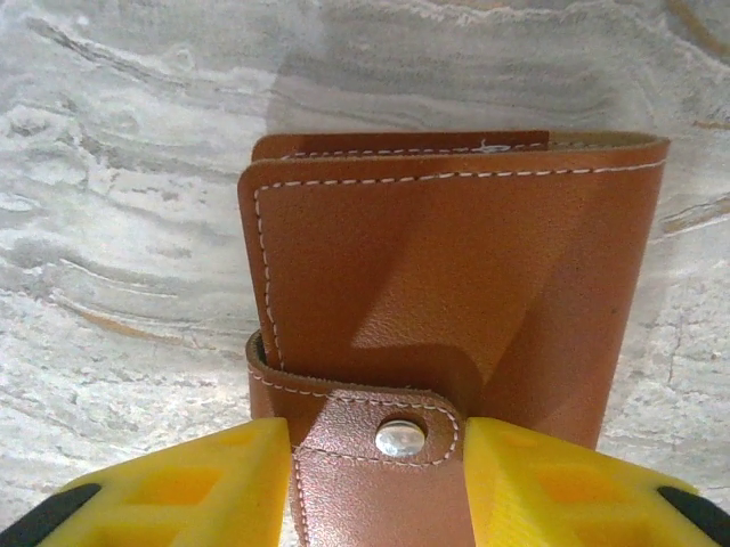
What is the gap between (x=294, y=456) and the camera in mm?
94

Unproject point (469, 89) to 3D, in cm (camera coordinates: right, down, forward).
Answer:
(1.9, -3.5, 8.5)

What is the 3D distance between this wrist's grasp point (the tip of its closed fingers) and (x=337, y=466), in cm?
1.0

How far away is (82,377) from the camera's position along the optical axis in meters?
0.106

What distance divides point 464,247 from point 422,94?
0.106 feet

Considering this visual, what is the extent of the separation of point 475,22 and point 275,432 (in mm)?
83

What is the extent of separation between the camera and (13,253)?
9.3 cm

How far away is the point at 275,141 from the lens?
85 mm

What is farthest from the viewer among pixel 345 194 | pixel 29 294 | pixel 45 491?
pixel 45 491

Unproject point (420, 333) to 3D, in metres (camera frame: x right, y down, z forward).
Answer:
(0.009, 0.011, 0.081)

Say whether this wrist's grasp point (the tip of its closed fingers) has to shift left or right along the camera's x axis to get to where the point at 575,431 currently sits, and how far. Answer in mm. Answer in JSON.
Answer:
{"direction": "right", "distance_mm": 42}

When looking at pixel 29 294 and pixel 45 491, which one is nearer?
pixel 29 294

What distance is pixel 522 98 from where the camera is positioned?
0.086 metres

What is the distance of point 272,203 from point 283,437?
4.5 centimetres

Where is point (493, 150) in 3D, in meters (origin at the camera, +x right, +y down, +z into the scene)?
(0.023, -0.023, 0.085)

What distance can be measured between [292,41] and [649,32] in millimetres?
67

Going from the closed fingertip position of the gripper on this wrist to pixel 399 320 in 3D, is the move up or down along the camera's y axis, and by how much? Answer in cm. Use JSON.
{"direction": "up", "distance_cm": 2.7}

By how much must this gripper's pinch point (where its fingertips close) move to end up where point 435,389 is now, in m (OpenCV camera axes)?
(0.011, -0.013, -0.007)

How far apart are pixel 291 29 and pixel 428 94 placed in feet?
0.090

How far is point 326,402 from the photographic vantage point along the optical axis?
0.282 ft

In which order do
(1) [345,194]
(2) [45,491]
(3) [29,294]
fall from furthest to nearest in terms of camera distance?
(2) [45,491]
(3) [29,294]
(1) [345,194]

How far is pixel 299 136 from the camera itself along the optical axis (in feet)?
0.279

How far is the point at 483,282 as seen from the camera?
0.077 m

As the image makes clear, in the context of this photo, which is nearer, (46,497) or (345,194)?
(345,194)

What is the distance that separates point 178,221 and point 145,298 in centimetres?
2.0

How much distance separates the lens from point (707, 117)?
0.090 meters

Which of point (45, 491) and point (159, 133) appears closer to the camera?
point (159, 133)
